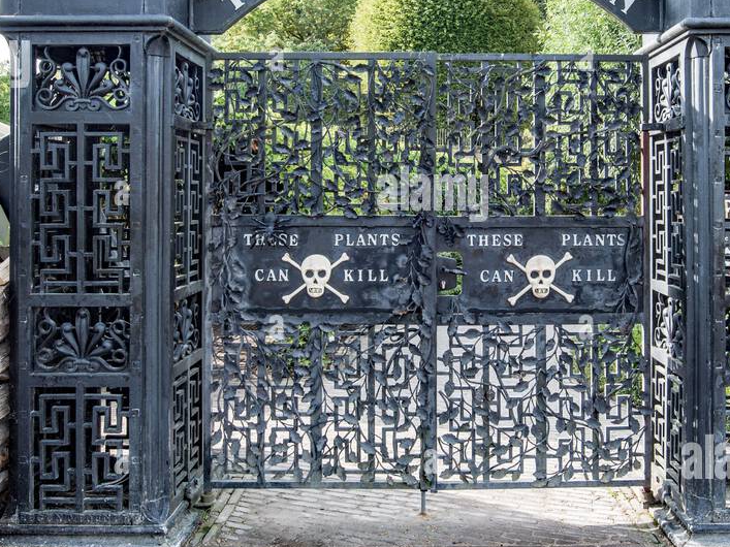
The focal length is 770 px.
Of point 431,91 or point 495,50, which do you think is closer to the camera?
point 431,91

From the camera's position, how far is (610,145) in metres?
4.74

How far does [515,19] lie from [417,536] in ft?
40.5

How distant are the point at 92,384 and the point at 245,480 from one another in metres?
1.12

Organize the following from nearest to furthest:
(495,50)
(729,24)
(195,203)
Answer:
(729,24)
(195,203)
(495,50)

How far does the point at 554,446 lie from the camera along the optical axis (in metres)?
6.08

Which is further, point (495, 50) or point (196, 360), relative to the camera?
point (495, 50)

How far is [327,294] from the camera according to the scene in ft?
15.5

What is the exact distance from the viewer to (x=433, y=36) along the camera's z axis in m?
14.3

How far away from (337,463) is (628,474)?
6.56ft

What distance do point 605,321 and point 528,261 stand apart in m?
0.61

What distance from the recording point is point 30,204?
4.39 m

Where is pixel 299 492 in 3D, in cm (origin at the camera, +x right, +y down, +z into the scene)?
(-43, 149, 541)

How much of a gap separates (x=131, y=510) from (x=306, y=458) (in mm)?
1026

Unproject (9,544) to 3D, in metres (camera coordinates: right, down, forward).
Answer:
(-1.92, 1.47, 4.48)

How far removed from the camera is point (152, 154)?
4287 millimetres

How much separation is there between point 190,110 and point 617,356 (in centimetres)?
302

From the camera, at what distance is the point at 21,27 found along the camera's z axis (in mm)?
4370

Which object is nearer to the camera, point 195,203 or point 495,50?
point 195,203

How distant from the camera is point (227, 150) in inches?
191

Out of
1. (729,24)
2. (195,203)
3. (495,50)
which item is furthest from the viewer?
(495,50)

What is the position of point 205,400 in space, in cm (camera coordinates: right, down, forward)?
(-98, 79, 499)

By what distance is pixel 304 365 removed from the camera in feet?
15.7
